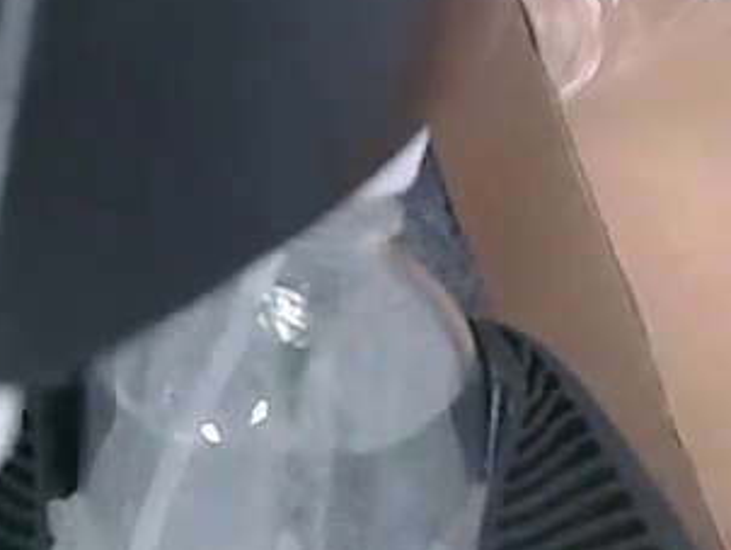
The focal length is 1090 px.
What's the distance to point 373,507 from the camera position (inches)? Looks like 5 in.
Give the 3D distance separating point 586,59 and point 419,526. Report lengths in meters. Approximately 0.14 m.
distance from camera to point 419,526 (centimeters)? Roughly 12 cm.
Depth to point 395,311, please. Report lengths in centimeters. Around 12 cm.
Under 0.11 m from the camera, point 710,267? No.
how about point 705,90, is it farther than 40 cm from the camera No.
